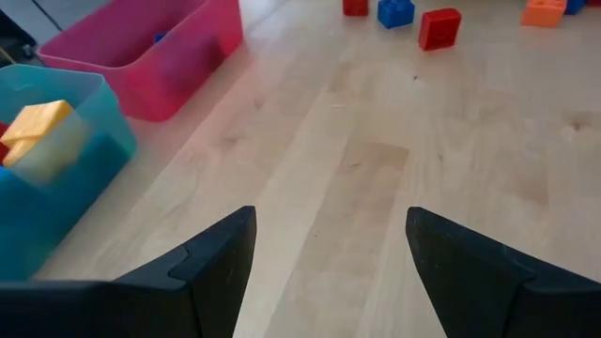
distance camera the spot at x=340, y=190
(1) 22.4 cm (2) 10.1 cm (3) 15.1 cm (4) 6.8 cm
1
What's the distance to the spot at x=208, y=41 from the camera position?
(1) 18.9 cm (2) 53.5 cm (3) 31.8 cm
3
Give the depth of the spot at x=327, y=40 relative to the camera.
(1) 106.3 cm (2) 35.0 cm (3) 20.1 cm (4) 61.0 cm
2
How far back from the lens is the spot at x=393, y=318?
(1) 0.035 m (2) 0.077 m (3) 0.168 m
3
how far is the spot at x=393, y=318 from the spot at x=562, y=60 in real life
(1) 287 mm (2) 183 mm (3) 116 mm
1
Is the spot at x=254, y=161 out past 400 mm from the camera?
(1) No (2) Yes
1
